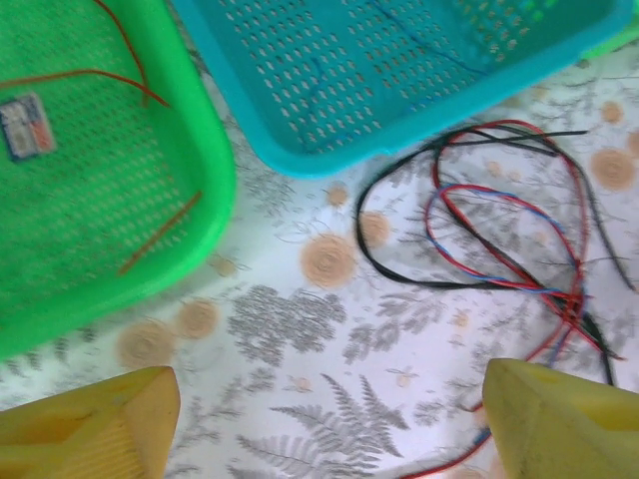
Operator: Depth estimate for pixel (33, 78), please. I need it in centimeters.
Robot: 31.4 cm.
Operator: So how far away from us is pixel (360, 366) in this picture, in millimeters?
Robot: It's 285 mm away.
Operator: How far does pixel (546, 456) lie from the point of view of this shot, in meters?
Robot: 0.069 m from the camera.
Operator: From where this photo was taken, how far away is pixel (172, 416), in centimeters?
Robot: I'd estimate 9.3 cm.
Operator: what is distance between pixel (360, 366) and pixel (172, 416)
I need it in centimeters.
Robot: approx 20.9 cm
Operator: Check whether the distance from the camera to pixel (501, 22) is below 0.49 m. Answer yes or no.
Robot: Yes.
